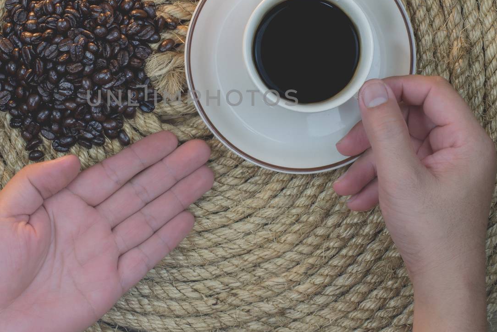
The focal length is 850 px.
(1) the depth at the white saucer at x=232, y=75? Reply in plain English.
Solution: Its depth is about 52 centimeters.
(2) What's the distance from my viewpoint to the white coffee cup at x=342, y=6? Reply in plain English.
Solution: About 49 centimeters from the camera.
(3) Out of pixel x=117, y=151 and pixel x=458, y=211, which is closer in? Reply in plain English.
Solution: Pixel x=458, y=211 is closest.
